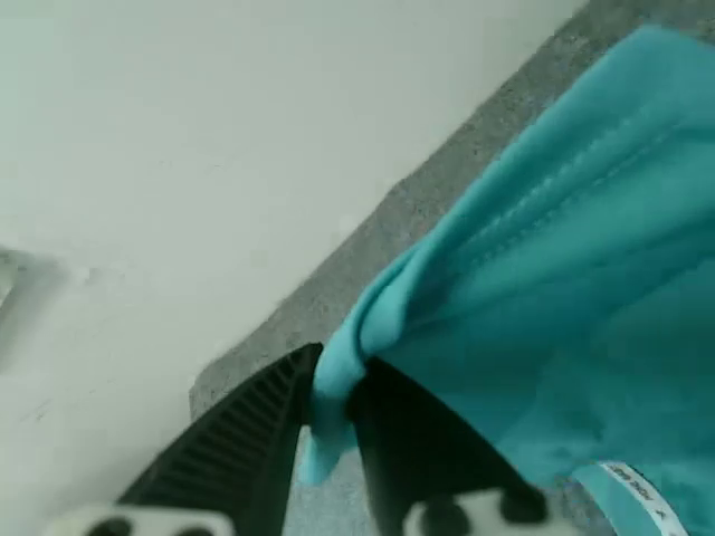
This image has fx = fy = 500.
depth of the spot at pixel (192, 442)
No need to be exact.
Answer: 93 millimetres
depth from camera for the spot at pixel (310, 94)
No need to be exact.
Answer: 423 millimetres
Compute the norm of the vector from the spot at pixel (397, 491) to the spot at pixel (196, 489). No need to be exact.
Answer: 33 millimetres
